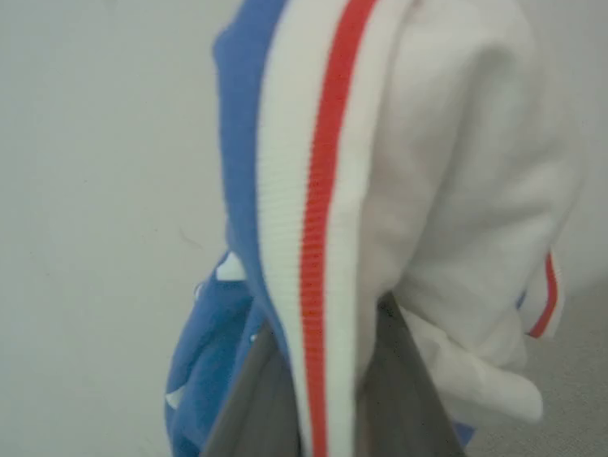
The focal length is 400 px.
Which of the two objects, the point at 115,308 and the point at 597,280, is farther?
the point at 597,280

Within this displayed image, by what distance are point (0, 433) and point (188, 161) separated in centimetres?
33.5

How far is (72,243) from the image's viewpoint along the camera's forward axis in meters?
0.385

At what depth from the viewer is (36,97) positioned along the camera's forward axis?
1.126 ft

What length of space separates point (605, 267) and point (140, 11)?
78.0 cm

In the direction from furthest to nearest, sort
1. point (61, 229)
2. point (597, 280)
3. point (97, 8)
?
point (597, 280) → point (61, 229) → point (97, 8)

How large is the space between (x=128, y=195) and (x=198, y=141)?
0.266 ft

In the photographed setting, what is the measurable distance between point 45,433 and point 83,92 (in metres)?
0.350

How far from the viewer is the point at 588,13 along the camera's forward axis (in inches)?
18.88

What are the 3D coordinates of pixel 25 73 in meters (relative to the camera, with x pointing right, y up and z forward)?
(-0.224, 0.125, 0.336)

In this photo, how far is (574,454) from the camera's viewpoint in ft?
1.056

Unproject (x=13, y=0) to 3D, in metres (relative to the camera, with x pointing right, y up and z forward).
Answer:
(-0.224, 0.176, 0.319)

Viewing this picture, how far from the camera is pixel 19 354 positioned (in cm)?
40.0

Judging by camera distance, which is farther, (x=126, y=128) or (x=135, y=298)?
(x=135, y=298)

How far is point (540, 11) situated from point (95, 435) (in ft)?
2.352

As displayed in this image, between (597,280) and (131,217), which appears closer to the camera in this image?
(131,217)

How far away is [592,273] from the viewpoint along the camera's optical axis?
2.095ft

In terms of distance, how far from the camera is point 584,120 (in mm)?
527

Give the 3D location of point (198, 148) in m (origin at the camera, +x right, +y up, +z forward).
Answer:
(-0.100, 0.076, 0.391)

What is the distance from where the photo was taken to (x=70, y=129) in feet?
1.173

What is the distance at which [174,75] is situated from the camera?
1.203ft

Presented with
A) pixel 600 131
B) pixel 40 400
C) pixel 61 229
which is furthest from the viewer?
pixel 600 131

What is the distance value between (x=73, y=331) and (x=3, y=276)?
7.9 cm
